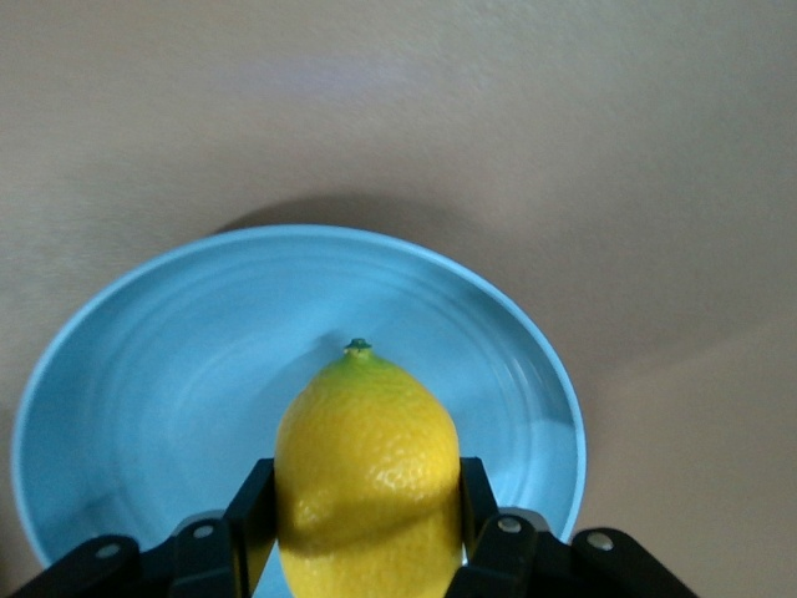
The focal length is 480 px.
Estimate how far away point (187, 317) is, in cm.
17.5
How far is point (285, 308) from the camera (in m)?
0.176
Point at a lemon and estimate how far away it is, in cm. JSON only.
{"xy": [367, 467], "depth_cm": 13.7}
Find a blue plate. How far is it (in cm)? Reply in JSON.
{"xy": [151, 375], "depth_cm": 18.2}
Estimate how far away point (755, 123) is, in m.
0.172
